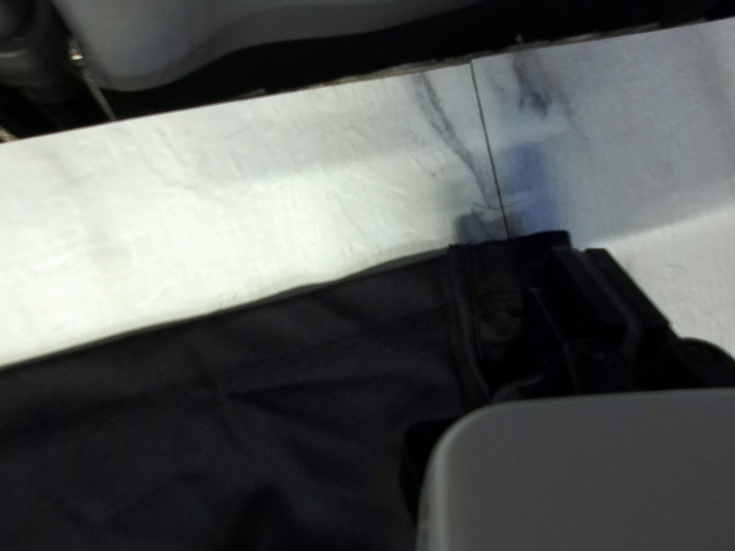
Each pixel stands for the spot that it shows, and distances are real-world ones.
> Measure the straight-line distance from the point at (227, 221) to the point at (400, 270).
0.060 m
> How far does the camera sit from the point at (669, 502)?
0.063 m
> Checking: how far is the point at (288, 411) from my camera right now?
0.178 m
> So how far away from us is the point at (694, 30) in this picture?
0.224 m
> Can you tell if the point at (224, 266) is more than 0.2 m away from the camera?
no
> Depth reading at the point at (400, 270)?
0.187 m
